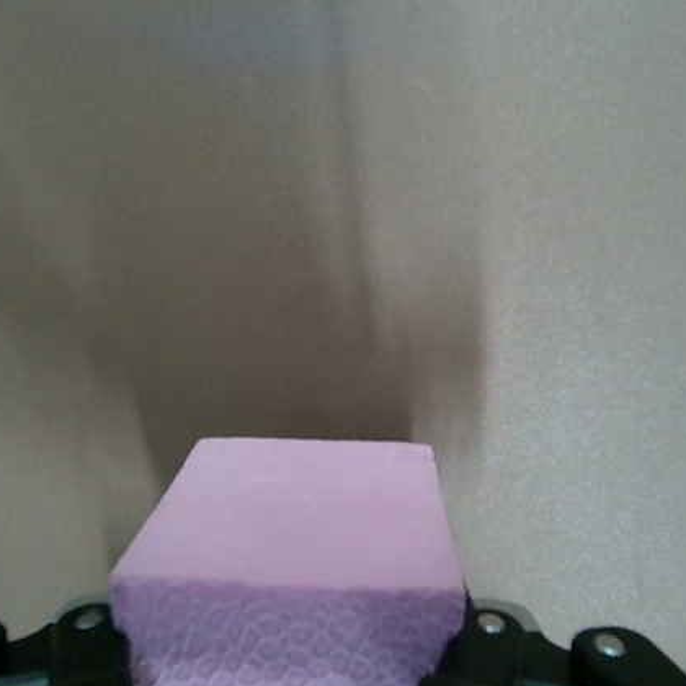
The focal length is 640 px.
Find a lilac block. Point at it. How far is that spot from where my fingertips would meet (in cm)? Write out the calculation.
Where the fingertips would meet: at (308, 584), depth ≈ 16.4 cm
Lilac block: at (286, 592), depth ≈ 10.4 cm
Forward = object depth − fingertip depth = 10.4 − 16.4 = -6.0 cm
Right of the fingertips ≈ 0.0 cm
Down from the fingertips ≈ -2.2 cm
Straight-line distance = √(forward² + right² + down²) = √((-6.0)² + 0.0² + (-2.2)²) = 6.4 cm
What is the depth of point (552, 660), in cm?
11.1
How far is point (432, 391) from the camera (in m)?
0.172
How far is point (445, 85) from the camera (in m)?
0.154
